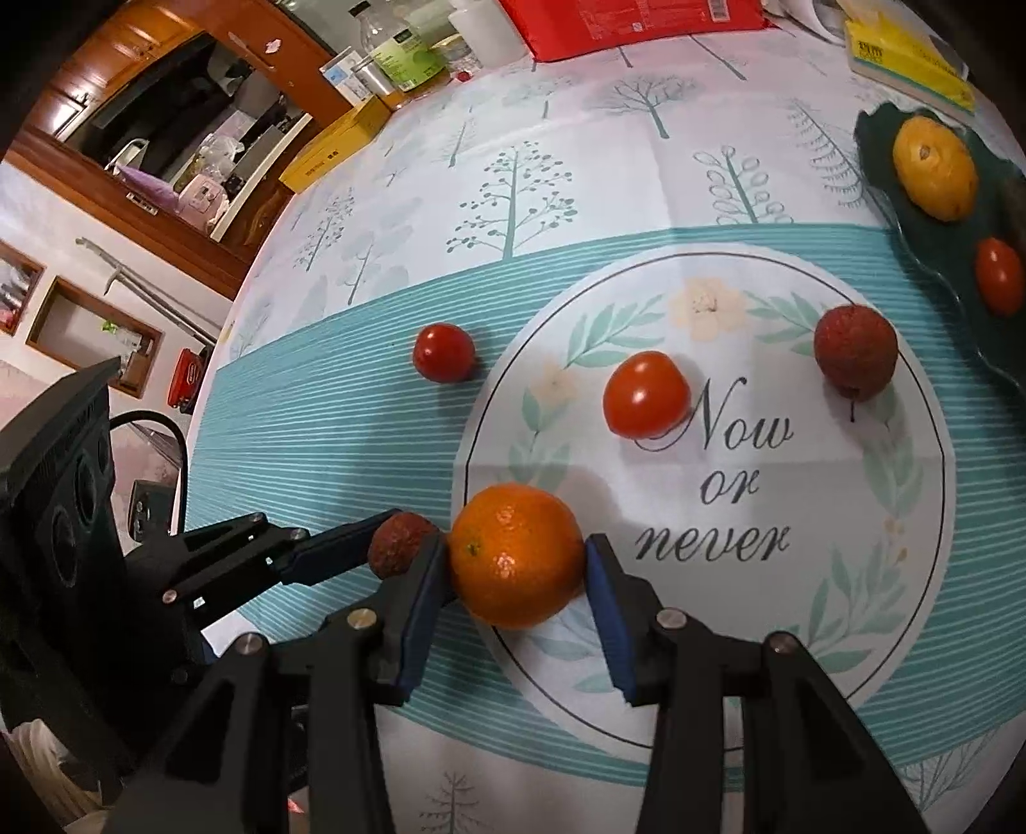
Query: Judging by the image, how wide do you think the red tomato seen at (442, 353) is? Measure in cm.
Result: About 2.7 cm
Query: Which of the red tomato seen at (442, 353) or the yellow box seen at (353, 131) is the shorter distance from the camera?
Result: The red tomato
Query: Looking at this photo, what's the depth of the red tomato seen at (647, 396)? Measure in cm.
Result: About 11.2 cm
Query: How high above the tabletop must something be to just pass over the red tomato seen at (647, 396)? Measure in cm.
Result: About 2.4 cm
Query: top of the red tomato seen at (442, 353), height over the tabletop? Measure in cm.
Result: About 2.5 cm
